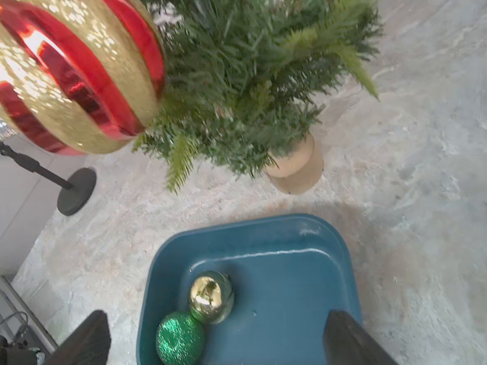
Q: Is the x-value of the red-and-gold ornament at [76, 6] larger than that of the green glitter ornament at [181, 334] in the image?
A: no
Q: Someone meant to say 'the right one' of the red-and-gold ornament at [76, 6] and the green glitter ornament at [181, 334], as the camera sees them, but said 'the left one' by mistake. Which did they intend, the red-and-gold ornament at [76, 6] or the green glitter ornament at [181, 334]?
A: the green glitter ornament
